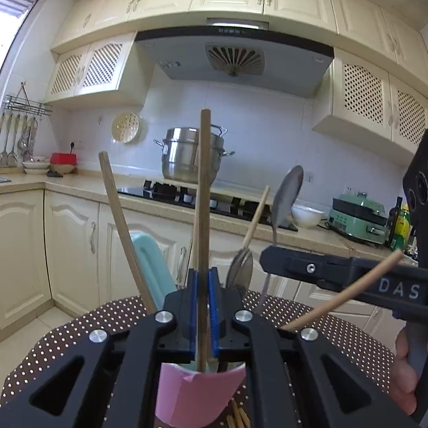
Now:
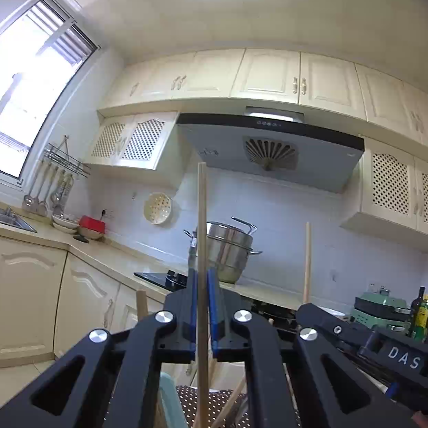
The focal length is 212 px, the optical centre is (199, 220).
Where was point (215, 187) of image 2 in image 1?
[181, 97]
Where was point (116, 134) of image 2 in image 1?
[73, 67]
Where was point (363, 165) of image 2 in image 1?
[333, 72]
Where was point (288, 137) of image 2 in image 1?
[253, 43]
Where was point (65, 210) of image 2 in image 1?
[34, 153]
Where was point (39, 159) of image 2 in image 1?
[0, 113]
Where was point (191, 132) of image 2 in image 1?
[151, 47]
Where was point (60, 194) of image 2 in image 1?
[26, 140]
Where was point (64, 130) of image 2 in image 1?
[20, 78]
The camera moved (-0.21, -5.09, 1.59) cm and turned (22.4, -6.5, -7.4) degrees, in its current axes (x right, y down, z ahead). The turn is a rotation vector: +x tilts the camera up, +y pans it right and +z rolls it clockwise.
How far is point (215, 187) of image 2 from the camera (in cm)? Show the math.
In image 1: (181, 97)
Lens distortion: too large to triangulate
Estimated depth: about 119.6 cm
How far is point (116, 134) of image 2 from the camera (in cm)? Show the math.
In image 1: (73, 67)
Lens distortion: too large to triangulate
Estimated depth: about 123.8 cm
